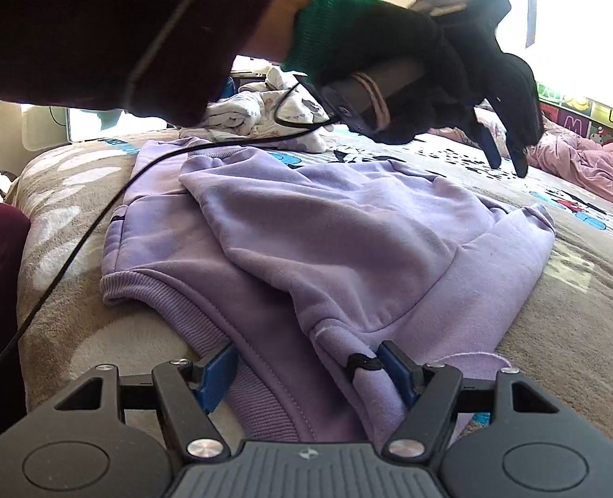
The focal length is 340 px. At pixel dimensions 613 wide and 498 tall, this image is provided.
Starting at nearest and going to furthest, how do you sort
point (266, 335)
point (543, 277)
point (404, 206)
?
point (266, 335)
point (543, 277)
point (404, 206)

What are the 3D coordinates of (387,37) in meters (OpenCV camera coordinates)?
(0.047, -0.125, 0.170)

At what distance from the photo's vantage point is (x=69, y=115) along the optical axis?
3.366ft

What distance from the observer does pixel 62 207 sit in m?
0.286

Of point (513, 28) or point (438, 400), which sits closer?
point (438, 400)

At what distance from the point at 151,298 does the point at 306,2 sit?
188 millimetres

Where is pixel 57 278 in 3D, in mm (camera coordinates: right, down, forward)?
(-173, 18, 193)

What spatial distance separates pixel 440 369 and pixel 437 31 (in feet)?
0.645

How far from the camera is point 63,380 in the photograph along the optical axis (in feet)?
0.420

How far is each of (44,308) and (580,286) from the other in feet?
1.434

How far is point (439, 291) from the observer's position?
7.24 inches

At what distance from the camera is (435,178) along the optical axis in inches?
16.97

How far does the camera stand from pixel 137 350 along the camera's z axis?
0.497 ft

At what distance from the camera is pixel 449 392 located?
0.244 ft

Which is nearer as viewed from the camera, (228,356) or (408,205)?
(228,356)

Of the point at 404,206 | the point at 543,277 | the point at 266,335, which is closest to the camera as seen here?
the point at 266,335

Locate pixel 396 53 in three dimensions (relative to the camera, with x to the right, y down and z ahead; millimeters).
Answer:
(54, -118, 177)

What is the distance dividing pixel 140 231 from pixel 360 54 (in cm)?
18.7

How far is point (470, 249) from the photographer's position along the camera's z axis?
0.218 metres

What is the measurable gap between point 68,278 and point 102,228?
0.071 metres

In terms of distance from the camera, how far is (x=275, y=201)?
0.224 meters

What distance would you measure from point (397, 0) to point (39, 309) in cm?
237.6

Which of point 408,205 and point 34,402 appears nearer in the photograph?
point 34,402
